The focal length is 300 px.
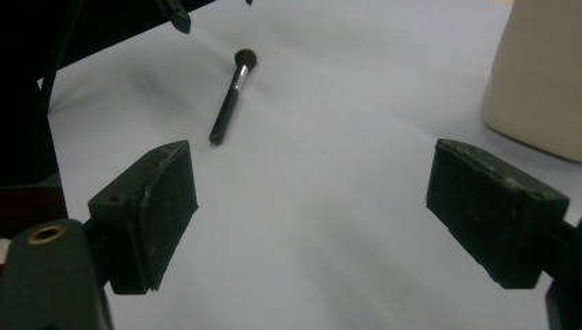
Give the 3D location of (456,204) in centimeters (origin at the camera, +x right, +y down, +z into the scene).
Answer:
(4.9, 1.2, 8.8)

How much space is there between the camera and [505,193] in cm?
7.1

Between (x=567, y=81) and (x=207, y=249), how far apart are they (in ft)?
0.762

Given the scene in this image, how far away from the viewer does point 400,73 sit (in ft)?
0.953

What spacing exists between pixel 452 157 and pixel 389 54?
0.264m

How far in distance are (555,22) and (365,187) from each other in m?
0.133

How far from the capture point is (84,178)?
27.9 centimetres

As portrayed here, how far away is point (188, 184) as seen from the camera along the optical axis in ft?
0.311

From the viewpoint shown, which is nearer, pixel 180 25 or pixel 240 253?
pixel 240 253

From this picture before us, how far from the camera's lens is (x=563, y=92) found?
16.5cm

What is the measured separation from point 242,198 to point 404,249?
0.116 meters

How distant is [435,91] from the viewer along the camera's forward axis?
0.857 feet

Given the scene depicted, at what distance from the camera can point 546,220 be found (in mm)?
67

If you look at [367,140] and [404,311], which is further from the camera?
[367,140]

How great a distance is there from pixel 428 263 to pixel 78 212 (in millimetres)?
267

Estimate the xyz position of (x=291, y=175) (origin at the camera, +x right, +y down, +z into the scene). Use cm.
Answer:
(0.1, 0.8, 22.9)

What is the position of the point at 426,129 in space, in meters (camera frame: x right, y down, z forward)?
(0.106, -0.027, 0.232)

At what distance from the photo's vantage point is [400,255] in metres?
0.169

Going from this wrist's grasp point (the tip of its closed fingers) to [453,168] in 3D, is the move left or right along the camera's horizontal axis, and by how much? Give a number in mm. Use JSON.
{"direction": "right", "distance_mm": 39}

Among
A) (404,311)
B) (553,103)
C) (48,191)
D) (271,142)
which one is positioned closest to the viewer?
(404,311)

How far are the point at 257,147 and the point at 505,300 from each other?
0.194m

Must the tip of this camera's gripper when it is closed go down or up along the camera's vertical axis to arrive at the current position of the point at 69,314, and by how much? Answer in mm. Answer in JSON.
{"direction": "down", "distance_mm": 16}

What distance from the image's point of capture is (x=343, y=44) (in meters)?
0.354

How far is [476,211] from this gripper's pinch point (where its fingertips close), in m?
0.053

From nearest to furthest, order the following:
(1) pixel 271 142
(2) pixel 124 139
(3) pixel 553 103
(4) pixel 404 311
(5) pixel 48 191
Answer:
(4) pixel 404 311, (3) pixel 553 103, (1) pixel 271 142, (2) pixel 124 139, (5) pixel 48 191

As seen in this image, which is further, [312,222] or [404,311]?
[312,222]

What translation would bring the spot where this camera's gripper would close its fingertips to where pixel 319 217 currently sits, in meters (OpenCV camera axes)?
(0.010, 0.029, 0.086)
